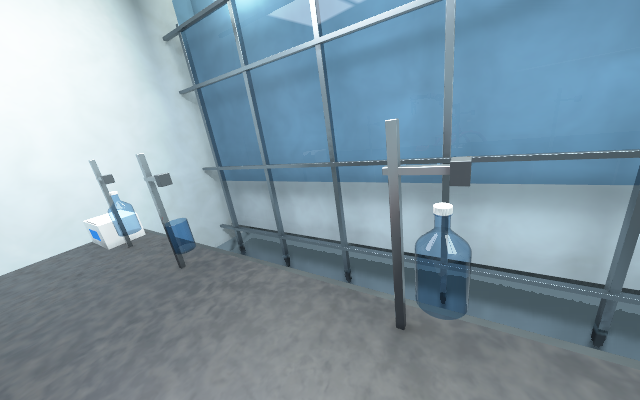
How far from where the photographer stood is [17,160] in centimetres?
186.4

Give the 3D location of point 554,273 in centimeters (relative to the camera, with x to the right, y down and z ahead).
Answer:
(168.5, 52.8, 168.1)

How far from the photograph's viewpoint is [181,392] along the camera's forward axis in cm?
58.6

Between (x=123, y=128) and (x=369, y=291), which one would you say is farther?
(x=123, y=128)

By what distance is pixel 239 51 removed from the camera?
220.7 centimetres

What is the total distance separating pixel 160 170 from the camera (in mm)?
2726

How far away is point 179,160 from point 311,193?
172.3cm

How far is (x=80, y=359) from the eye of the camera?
0.726m

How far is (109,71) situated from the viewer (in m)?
2.303

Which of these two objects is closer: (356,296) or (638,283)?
(356,296)

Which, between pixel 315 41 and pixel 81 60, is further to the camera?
pixel 81 60

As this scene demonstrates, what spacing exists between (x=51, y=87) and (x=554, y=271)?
4246mm

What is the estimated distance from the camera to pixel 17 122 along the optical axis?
185.5 centimetres

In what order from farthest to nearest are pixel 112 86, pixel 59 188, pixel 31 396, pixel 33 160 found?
pixel 112 86 → pixel 59 188 → pixel 33 160 → pixel 31 396

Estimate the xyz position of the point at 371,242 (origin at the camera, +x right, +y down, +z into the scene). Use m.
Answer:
(0.531, 0.438, 2.410)

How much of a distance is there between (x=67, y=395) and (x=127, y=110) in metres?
2.683

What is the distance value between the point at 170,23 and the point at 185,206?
2.162 m

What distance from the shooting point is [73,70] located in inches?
82.59

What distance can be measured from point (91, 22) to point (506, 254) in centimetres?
414.0

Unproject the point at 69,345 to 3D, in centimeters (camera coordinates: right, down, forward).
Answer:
(-84.4, 49.0, 78.8)

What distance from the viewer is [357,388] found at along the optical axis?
537 millimetres

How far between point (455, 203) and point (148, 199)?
3113mm

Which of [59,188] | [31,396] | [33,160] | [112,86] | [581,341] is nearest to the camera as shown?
[31,396]
